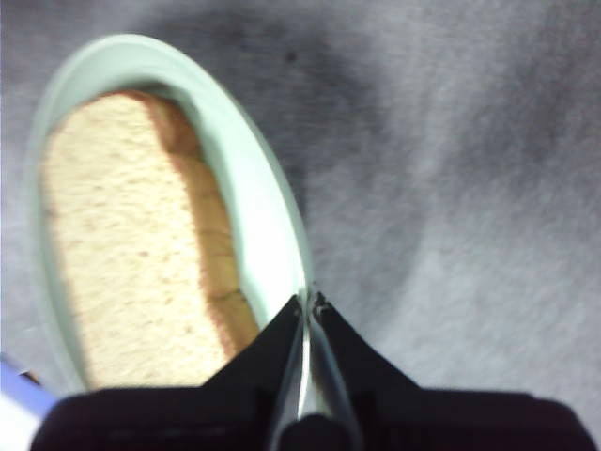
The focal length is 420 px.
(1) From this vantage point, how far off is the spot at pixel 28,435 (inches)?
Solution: The depth is 14.3 inches.
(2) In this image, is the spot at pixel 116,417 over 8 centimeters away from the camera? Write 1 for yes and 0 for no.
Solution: 0
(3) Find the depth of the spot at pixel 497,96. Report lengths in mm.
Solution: It's roughly 144 millimeters from the lens.
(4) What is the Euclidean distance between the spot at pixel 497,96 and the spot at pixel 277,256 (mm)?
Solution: Straight line: 95 millimeters.
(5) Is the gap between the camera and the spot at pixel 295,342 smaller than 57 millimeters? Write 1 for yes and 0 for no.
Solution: 0
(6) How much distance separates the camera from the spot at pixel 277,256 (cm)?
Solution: 15.8 centimeters from the camera.
